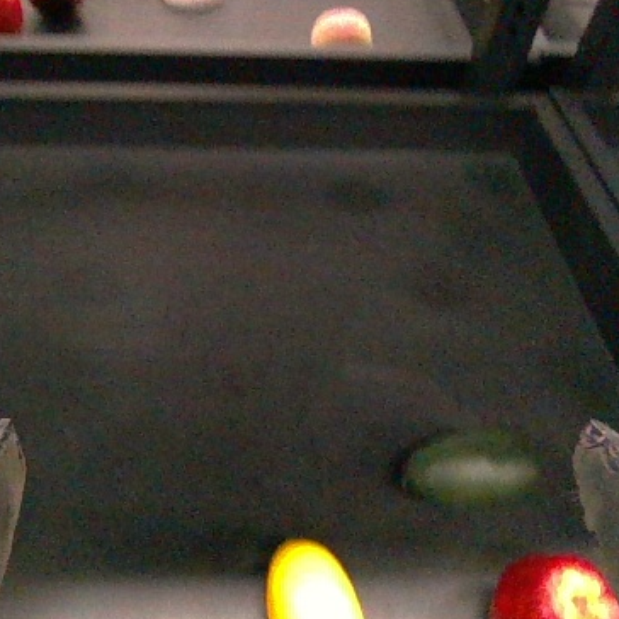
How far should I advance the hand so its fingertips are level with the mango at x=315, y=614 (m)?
Roughly 0.171m ahead of the tips.
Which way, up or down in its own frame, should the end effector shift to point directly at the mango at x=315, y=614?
For pointing at the mango at x=315, y=614, the required vertical shift in the gripper's frame is down.
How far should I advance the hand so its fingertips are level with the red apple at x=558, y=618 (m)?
Roughly 0.168m ahead of the tips.
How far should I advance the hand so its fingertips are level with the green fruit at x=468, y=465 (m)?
Roughly 0.267m ahead of the tips.
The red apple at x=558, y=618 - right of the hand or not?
Yes.
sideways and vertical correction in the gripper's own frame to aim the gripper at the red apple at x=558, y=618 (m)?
In the gripper's own frame, pointing the fingers straight at the red apple at x=558, y=618 calls for a shift of 0.187m to the right and 0.301m down.
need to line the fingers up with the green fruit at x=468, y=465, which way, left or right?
Right for the green fruit at x=468, y=465.
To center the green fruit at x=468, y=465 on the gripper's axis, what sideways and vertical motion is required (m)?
The gripper should go 0.159m to the right and 0.275m down.
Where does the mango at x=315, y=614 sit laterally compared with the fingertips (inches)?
Probably 1.7in to the right.
